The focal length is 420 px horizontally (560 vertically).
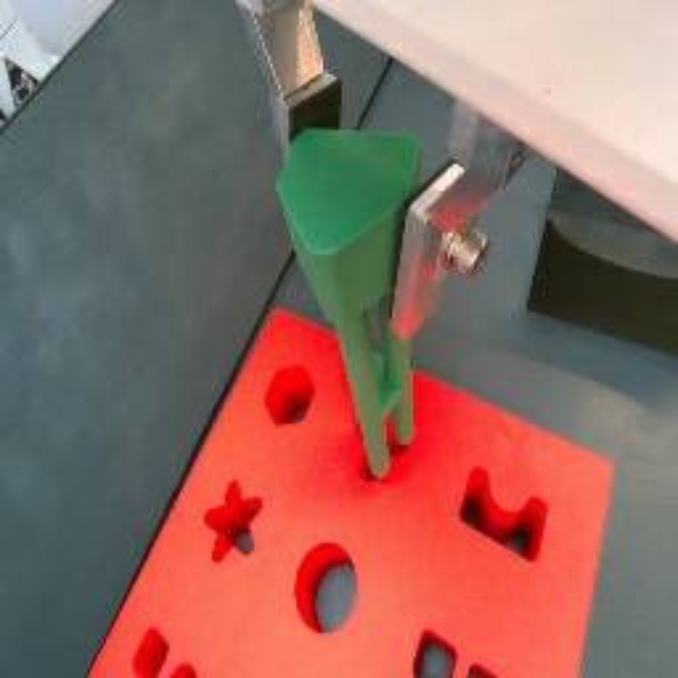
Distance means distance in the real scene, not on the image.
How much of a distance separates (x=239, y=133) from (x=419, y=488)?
282 millimetres

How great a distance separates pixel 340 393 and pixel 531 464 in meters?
0.118

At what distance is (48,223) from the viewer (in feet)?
0.962

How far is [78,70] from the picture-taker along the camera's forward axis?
1.024 feet

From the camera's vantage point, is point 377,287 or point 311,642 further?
point 311,642

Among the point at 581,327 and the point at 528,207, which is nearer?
the point at 581,327

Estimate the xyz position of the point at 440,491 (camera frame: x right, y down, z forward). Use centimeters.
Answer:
(6.3, 6.4, 23.6)

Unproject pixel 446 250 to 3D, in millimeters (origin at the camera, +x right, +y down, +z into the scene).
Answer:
(30, -18, 109)

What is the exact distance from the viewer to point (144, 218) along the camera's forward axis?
327mm

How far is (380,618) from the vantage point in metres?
0.217

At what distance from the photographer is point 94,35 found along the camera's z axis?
1.052ft

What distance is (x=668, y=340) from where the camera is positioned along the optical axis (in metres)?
0.283

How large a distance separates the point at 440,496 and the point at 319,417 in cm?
8.4

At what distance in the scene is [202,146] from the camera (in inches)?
14.07

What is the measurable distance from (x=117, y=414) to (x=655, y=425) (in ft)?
1.230

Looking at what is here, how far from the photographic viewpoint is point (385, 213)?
0.118 meters

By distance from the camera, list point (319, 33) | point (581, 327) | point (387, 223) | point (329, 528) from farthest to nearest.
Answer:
point (319, 33) > point (581, 327) > point (329, 528) > point (387, 223)

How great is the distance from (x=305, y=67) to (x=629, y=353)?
11.29 inches

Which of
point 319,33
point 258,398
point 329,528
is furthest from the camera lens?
point 319,33

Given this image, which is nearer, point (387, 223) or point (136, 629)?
point (387, 223)

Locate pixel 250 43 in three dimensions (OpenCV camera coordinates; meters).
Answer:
(-0.077, -0.212, 0.390)

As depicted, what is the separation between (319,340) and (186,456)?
130mm

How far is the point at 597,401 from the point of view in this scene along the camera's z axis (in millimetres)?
287
